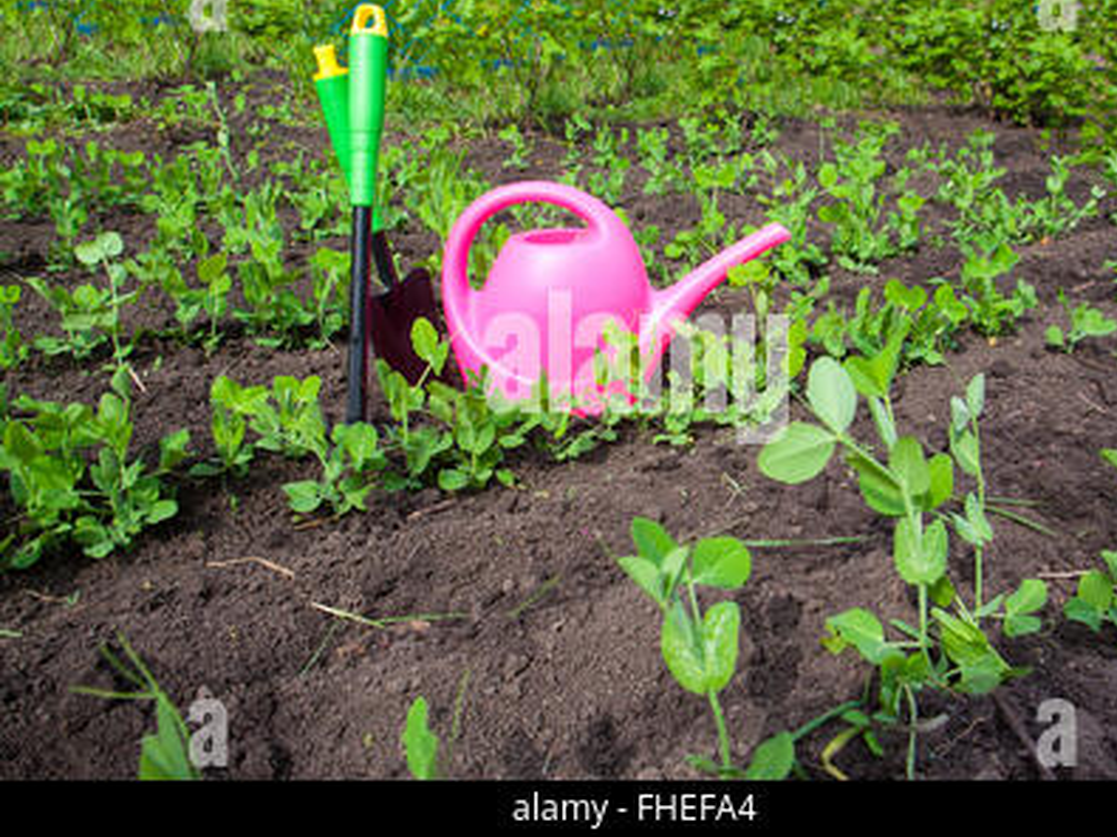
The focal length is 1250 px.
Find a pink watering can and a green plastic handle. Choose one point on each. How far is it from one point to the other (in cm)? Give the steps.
Pink watering can: pixel (566, 295), depth ≈ 90.9 cm
Green plastic handle: pixel (366, 100), depth ≈ 80.8 cm
Difference across the image ≈ 17.1 cm
Depth difference = 90.9 - 80.8 = 10.1 cm
Straight-line distance = √(difference across the image² + depth difference²) = √(17.1² + 10.1²) = 19.9 cm
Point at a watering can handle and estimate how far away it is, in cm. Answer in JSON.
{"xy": [501, 202], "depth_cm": 91.9}
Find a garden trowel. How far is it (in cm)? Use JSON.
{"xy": [369, 227], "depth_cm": 80.2}
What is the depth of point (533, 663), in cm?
69.6
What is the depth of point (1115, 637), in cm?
68.0
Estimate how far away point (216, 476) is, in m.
0.866
